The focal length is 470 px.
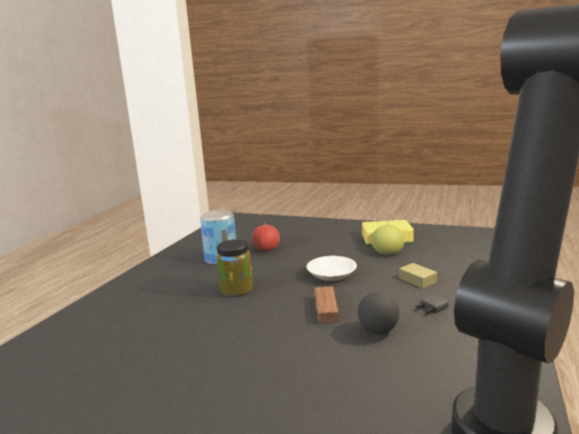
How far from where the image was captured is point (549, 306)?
420 mm

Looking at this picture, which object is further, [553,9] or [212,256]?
[212,256]

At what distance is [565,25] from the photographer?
413 millimetres

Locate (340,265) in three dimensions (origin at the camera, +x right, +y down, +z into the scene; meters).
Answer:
(0.108, 0.103, 0.999)

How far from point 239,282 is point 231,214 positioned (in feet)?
0.681

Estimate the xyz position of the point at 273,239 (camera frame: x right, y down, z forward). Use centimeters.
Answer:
(-3.7, 5.3, 110.6)

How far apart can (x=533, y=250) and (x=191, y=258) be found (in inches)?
32.25

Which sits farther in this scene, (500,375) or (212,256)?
(212,256)

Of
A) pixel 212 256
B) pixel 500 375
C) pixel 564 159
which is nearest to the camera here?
pixel 564 159

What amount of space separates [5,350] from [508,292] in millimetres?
757

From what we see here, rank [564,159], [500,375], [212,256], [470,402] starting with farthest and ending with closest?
[212,256] > [470,402] > [500,375] > [564,159]

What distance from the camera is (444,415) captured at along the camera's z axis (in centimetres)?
56.6

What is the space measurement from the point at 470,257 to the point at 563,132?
63.2 cm

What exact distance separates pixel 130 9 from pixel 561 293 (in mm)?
2214

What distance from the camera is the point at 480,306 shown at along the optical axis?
461mm

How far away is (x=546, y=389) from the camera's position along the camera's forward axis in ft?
1.957

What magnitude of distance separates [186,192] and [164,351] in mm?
1657

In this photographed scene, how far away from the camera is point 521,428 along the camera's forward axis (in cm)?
48.3

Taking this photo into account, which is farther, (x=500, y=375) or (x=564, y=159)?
(x=500, y=375)

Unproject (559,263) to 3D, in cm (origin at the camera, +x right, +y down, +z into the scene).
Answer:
(147.4, 25.2, 251.6)

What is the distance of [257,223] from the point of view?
134.5 centimetres

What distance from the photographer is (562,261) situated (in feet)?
8.317

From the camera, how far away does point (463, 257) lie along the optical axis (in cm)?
102.7
